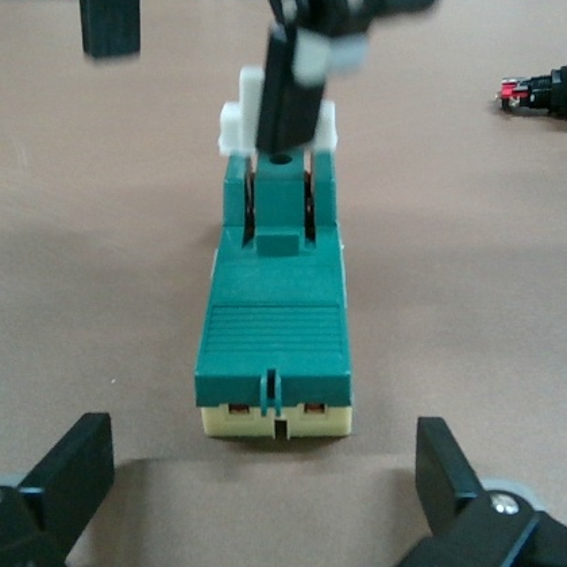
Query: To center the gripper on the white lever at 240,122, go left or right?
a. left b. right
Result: a
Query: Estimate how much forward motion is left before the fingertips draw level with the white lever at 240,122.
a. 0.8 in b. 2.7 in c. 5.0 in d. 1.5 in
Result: d
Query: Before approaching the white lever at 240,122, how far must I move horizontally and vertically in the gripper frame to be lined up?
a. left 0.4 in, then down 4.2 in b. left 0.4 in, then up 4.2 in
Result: b
